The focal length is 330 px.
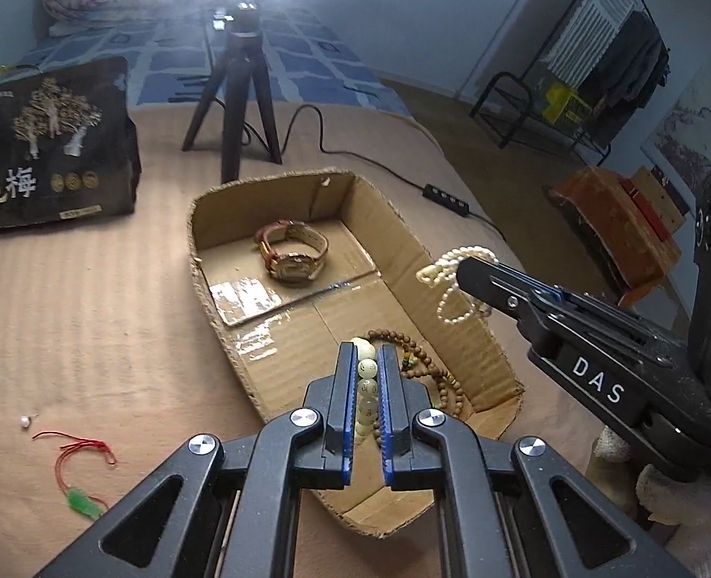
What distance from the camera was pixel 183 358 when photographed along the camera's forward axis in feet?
0.71

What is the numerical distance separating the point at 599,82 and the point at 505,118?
816 millimetres

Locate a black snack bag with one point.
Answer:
(42, 147)

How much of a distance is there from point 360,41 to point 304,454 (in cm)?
184.6

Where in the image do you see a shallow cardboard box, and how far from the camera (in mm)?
(471, 355), 266 mm

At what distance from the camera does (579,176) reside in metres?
1.28

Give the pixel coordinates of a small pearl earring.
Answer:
(26,422)

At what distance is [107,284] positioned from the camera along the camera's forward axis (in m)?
0.22

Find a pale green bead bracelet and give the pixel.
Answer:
[367,392]

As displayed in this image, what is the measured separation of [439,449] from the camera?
7.3cm

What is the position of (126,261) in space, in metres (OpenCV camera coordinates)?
(-0.202, -0.021, 0.237)

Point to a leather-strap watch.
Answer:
[293, 251]

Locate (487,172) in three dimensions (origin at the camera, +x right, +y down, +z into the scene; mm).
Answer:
(601, -526, 1350)

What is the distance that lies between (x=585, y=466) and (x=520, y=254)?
3.062 ft

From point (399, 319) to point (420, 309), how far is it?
21 mm

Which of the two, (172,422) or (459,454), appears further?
(172,422)

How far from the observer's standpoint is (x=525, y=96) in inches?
68.71

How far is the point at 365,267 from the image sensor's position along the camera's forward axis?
319 mm

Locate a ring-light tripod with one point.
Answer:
[236,110]

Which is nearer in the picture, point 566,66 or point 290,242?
point 290,242

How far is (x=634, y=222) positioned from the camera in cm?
108.4

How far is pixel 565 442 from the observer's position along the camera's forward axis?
0.955 feet

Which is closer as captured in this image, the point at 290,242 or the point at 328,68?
the point at 290,242
